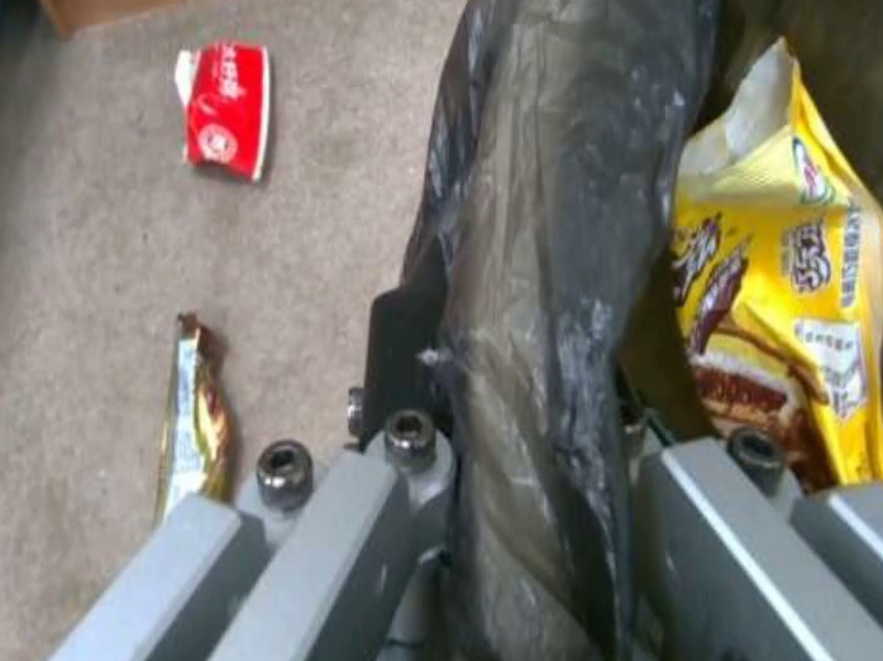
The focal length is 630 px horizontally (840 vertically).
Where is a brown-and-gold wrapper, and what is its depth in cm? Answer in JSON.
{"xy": [197, 416], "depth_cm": 56.9}
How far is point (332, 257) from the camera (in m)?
0.650
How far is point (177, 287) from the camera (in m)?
0.666
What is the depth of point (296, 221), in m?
0.678
